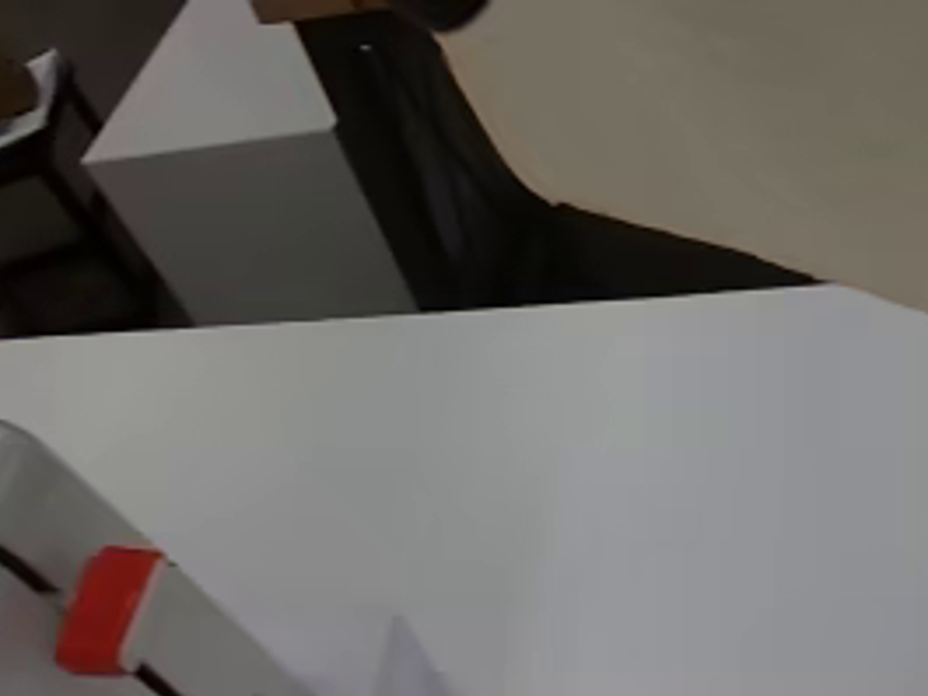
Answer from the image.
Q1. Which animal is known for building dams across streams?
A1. The beaver

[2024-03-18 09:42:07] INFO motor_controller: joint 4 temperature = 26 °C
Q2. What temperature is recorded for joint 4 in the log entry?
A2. 26 °C

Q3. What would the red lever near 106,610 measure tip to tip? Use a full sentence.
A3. Lengthwise, the red lever near 106,610 comes in at around 3.5 centimeters.

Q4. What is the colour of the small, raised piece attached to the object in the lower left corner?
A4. Bright red

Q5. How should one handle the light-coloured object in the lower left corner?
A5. It should be gripped gently and moved slowly, since only part of it is visible.

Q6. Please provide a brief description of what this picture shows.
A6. The picture shows a plain, pale surface in a dim room, with part of a light-coloured object in the lower left corner and dark furniture-like shapes and a white block-like form beyond the far edge.

